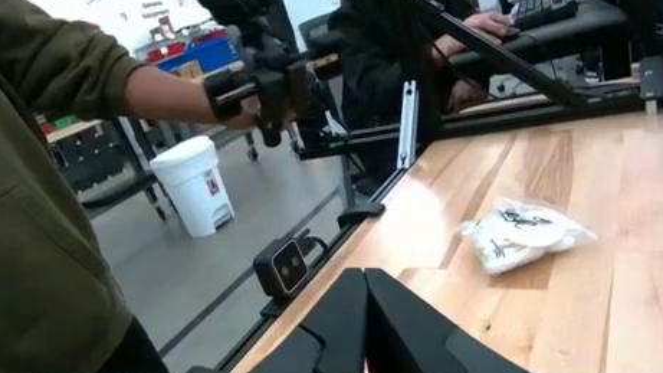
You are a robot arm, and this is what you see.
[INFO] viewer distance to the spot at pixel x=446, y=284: 16.3 in.
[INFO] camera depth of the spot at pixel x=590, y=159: 21.7 in.
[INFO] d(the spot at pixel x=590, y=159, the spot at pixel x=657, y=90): 6.5 in.
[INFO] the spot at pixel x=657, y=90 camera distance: 24.2 in.
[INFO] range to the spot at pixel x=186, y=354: 79.7 in.
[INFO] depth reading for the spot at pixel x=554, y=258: 15.7 in.
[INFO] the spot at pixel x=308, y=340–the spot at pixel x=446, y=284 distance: 14.4 in.
